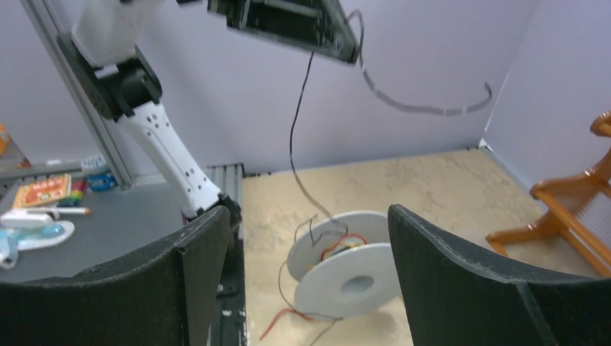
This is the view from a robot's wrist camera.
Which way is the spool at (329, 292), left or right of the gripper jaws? right
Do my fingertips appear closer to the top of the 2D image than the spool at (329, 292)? yes
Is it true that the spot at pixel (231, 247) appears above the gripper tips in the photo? no
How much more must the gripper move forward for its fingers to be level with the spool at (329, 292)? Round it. 8 centimeters
